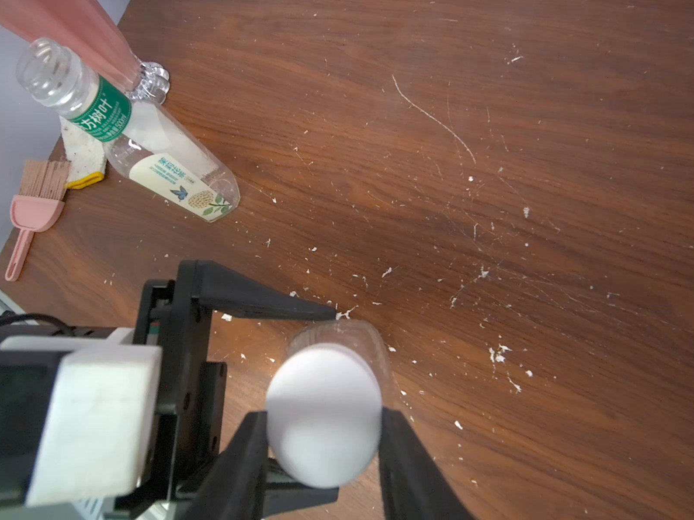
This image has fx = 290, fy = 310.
If a divider were set up midway between the labelled bottle at (156, 154) and the small round white plastic cap at (324, 401), which compartment would the small round white plastic cap at (324, 401) end up in, from the camera's view: left or right?
A) left
B) right
B
If a tape measure were stretched from the small round white plastic cap at (324, 401) to the labelled bottle at (156, 154), which way would it unroll in the image, left or right?
A) right
B) left
B
